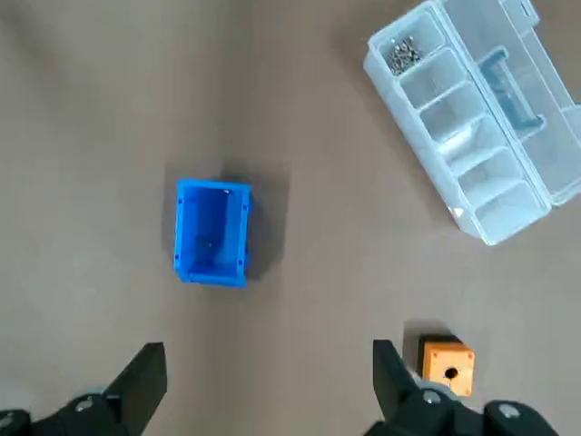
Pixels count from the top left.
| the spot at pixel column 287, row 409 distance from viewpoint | 26.1 inches |
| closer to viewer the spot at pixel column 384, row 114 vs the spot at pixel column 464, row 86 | the spot at pixel column 464, row 86 |
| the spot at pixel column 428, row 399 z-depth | 3.7 inches |
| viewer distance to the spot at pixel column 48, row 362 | 26.4 inches |
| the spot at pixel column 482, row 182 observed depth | 22.8 inches |
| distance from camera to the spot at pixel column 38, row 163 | 25.0 inches |
